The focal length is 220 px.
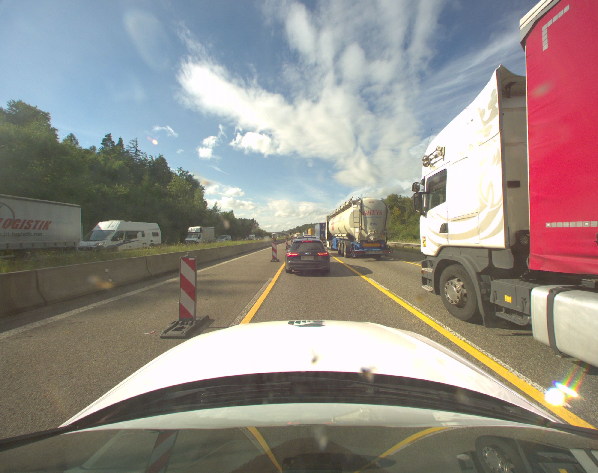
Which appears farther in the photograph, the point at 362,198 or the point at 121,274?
the point at 362,198

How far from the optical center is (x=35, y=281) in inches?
203

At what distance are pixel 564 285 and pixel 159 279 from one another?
1026 cm

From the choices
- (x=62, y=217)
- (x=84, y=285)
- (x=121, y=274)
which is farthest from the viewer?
(x=62, y=217)

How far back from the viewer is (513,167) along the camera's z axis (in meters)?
3.27

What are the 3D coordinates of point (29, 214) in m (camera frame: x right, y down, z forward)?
(-17.47, -1.32, 14.27)

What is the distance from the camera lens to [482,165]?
340 centimetres

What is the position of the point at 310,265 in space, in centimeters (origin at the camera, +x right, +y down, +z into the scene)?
(29, 112, 844)

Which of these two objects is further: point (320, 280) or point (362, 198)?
point (362, 198)

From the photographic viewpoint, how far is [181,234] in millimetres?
51228

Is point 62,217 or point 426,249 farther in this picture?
point 62,217

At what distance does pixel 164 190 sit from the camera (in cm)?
4834

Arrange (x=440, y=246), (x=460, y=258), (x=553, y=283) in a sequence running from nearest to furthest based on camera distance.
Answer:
(x=553, y=283) → (x=460, y=258) → (x=440, y=246)

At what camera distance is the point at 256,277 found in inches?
330

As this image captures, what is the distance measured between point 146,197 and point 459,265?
49955mm

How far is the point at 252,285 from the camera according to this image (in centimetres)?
697

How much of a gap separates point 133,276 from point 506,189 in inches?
407

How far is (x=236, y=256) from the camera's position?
17.2m

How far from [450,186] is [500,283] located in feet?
6.00

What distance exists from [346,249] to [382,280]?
720cm

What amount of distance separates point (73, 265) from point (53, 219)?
592 inches

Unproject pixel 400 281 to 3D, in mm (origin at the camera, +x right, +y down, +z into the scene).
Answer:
(3173, 1493, 7300)

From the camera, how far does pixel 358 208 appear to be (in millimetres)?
13106
